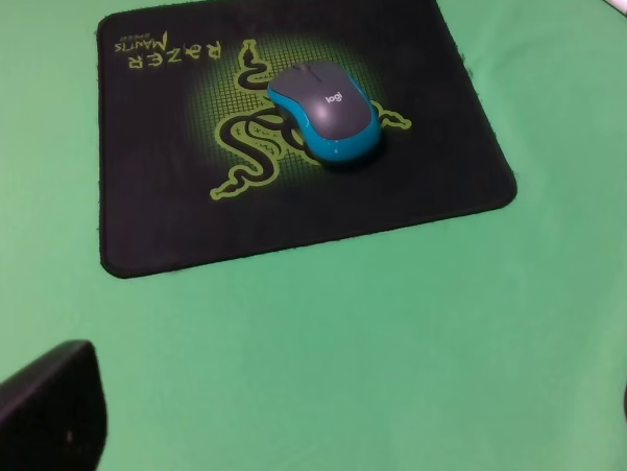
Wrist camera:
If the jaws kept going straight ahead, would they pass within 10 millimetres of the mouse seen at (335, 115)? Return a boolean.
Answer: False
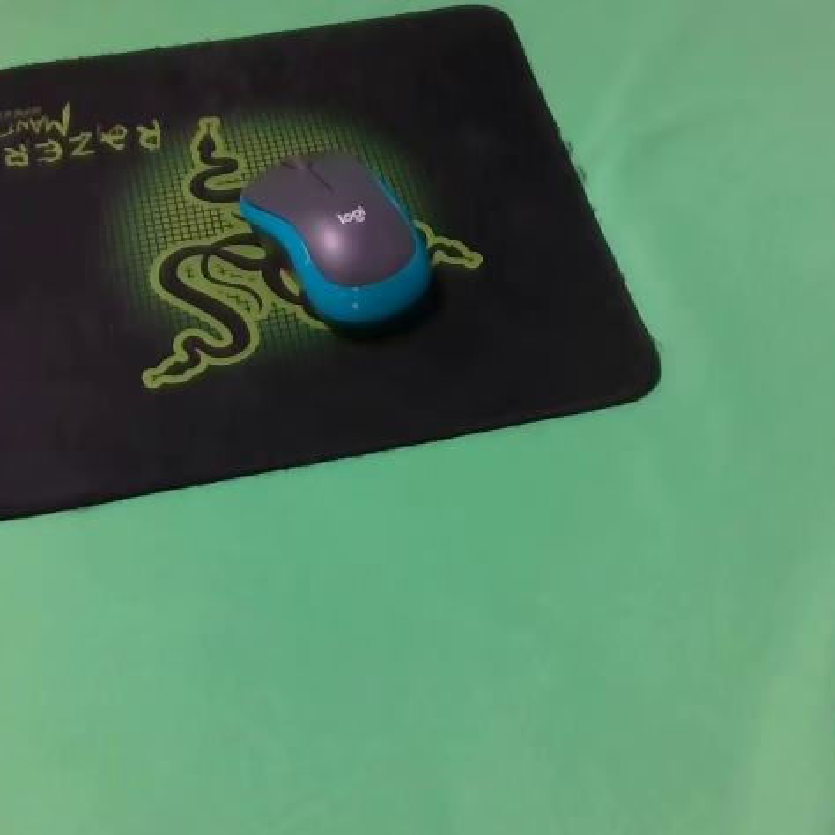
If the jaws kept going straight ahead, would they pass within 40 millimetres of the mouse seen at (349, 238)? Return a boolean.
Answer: True
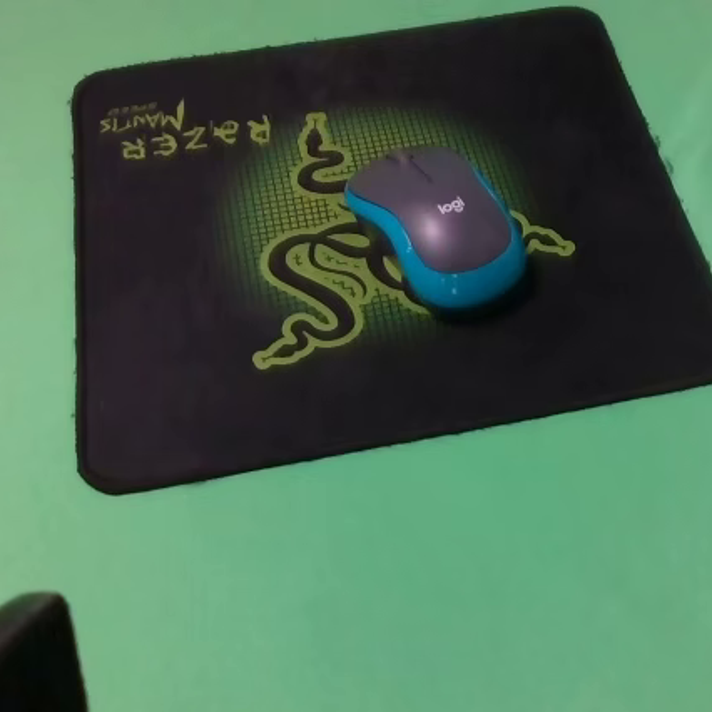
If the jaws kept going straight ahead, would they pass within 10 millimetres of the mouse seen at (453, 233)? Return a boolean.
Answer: False
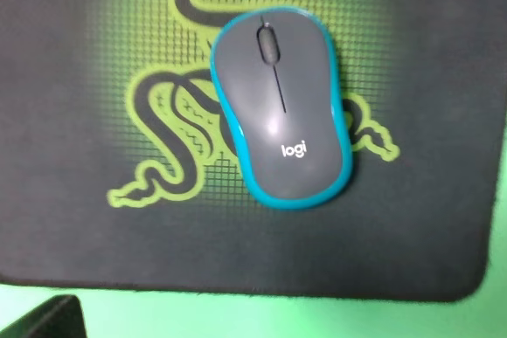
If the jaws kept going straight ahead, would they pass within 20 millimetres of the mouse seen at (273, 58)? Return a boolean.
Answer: False
